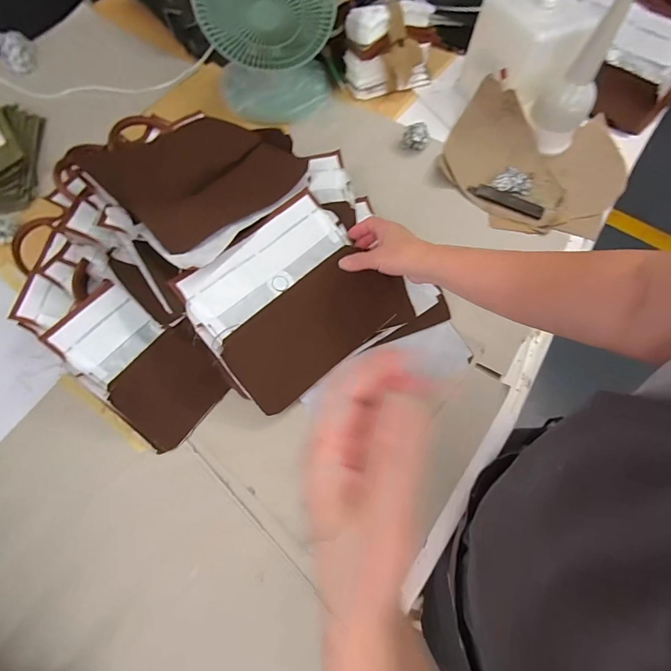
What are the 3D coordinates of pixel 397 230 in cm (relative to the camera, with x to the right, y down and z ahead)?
(7.9, -13.4, 48.7)

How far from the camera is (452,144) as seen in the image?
2.308 ft

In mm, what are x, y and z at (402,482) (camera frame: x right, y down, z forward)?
(89, 195, 507)

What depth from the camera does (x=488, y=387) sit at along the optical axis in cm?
54.7

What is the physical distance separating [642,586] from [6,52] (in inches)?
48.96

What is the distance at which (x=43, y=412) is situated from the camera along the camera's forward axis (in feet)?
1.795

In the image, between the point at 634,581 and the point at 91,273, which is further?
the point at 91,273

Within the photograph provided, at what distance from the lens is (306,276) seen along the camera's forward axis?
54.2 centimetres

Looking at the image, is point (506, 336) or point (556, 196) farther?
point (556, 196)

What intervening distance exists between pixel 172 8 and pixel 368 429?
888 mm

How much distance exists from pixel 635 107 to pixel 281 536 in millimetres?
1008

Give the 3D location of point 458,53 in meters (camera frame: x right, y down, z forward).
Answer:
(0.271, -0.619, 0.835)

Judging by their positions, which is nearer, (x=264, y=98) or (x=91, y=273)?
(x=91, y=273)

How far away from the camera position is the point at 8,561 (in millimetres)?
479

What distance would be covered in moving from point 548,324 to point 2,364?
749 mm

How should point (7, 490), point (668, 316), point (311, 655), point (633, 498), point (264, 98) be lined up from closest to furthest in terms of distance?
1. point (633, 498)
2. point (668, 316)
3. point (311, 655)
4. point (7, 490)
5. point (264, 98)

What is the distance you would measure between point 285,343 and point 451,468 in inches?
11.12

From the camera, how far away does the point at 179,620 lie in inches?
17.78

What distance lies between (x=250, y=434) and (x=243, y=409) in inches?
1.43

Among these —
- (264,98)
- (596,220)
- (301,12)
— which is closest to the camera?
(301,12)

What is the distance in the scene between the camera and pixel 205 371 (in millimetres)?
545

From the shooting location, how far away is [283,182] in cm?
56.4

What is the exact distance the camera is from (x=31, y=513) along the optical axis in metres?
0.503
